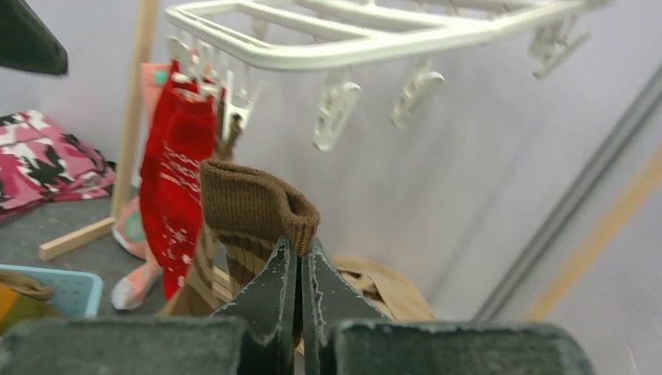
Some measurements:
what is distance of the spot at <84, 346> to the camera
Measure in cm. I'd say 3.1 cm.
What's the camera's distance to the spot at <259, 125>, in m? The camera is 0.756 m from the spot at <259, 125>.
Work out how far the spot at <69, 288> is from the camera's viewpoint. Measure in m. It's roughly 0.476 m from the lens.
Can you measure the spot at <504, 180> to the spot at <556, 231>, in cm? Approximately 11.8 cm.
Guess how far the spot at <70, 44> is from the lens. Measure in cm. About 76.2 cm from the camera.
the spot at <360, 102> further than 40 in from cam no
